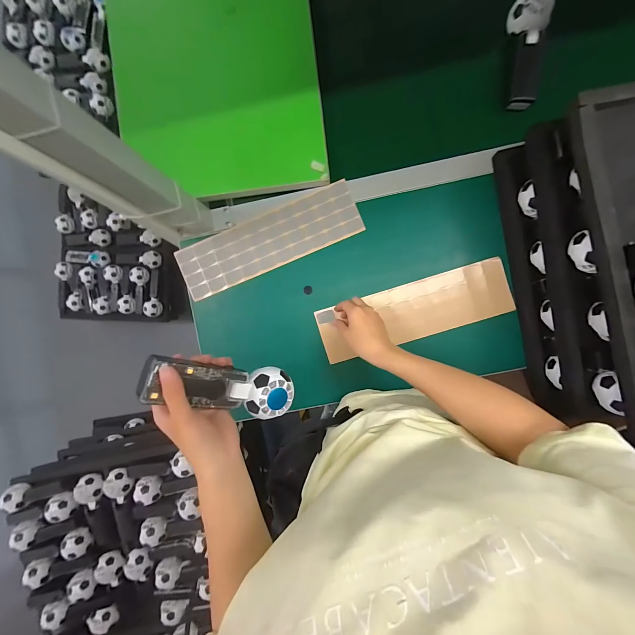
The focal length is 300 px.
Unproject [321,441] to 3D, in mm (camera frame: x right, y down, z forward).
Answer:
(7, 187, 460)

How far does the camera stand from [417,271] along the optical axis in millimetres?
560

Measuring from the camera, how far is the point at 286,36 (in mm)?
618

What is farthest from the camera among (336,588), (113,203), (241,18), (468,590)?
(241,18)

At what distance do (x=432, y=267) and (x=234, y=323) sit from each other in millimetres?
378

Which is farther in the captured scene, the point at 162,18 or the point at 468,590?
the point at 162,18

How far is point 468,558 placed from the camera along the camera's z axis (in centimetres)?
18.3

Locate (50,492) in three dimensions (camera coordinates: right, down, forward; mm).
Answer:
(-711, 469, 844)

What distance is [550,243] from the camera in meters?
0.44

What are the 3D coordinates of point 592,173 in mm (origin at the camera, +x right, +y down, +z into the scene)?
(327, -170, 347)

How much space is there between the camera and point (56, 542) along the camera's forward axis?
2.501 feet

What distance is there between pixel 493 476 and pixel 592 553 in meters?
0.06

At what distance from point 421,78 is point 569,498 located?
30.28 inches

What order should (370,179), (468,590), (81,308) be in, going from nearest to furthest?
(468,590) < (370,179) < (81,308)

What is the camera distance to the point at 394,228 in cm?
54.9

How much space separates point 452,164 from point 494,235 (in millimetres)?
145

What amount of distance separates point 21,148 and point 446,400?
1.613 ft

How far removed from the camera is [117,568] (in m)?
0.76

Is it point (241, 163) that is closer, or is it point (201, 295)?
point (201, 295)

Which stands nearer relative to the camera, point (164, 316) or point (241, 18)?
point (241, 18)

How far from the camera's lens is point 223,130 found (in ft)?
2.17

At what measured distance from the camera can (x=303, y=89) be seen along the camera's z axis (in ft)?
2.19

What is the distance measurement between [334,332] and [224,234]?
0.27 metres
